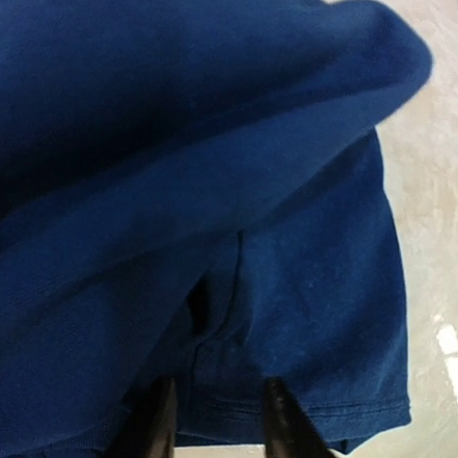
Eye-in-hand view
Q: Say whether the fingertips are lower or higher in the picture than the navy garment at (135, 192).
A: Lower
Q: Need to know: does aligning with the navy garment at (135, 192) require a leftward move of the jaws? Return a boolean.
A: True
